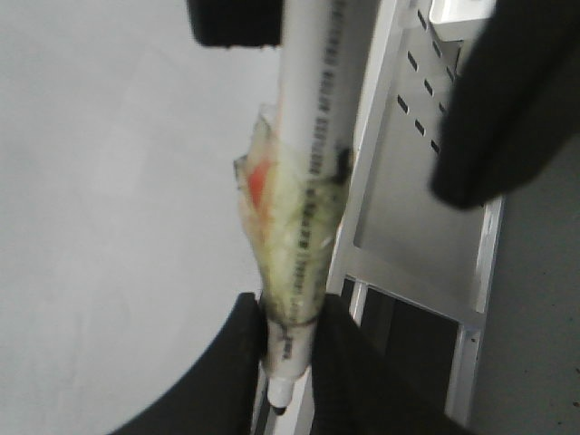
Locate a white marker and estimate the distance from the camera (m). [313, 109], 0.07 meters
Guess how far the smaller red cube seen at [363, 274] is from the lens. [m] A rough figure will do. not in view
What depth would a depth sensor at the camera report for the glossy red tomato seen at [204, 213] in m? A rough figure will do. no glossy red tomato in view
